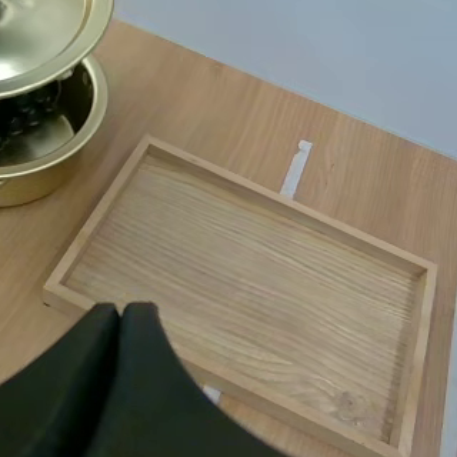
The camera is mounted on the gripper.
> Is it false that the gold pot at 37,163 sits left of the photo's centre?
No.
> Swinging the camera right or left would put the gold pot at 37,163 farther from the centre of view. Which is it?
Right.
